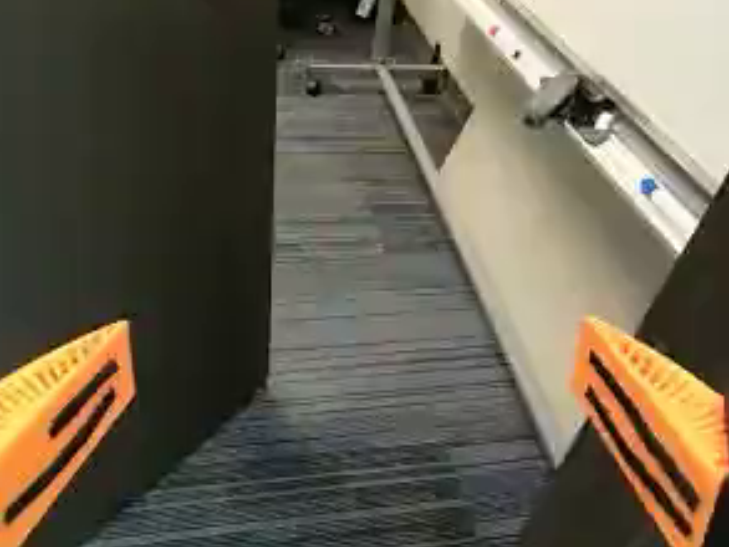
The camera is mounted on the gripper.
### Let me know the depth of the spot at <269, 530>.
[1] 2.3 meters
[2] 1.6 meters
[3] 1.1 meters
[3] 1.1 meters

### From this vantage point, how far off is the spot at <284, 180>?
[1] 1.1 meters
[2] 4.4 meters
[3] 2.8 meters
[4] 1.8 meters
[4] 1.8 meters

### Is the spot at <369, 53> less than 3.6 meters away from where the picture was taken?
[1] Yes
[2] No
[1] Yes

